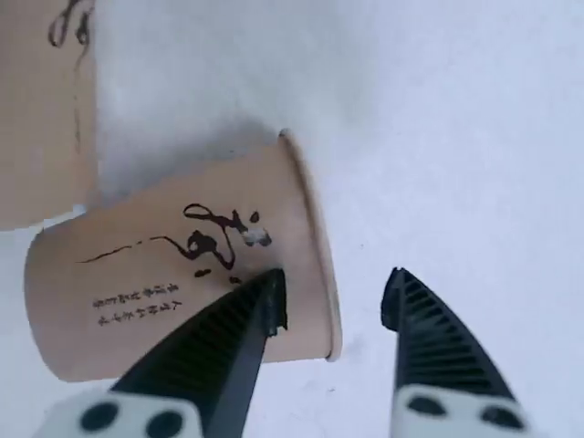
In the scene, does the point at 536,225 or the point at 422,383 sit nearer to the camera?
the point at 422,383

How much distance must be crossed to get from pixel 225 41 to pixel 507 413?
12.5 centimetres

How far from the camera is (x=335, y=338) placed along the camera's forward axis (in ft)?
0.437

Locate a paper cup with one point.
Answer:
[183,283]

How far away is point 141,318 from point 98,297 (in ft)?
0.050

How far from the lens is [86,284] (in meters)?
0.131

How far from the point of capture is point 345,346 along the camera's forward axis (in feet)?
0.671

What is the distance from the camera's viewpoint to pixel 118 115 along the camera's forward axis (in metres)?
0.142

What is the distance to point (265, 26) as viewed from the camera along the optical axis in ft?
0.442

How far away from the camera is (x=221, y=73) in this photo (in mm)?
139

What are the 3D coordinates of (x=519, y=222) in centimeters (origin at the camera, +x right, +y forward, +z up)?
(10.3, 18.5, -0.4)

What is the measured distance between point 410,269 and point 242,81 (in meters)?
0.110

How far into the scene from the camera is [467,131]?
0.529 feet

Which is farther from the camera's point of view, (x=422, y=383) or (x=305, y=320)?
(x=305, y=320)

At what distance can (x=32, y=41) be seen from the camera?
0.424ft

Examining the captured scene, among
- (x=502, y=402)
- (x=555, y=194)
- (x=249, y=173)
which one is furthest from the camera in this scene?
(x=555, y=194)

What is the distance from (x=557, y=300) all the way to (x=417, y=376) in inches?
6.64

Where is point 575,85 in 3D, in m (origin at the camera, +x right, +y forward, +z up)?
(0.111, 0.159, 0.049)
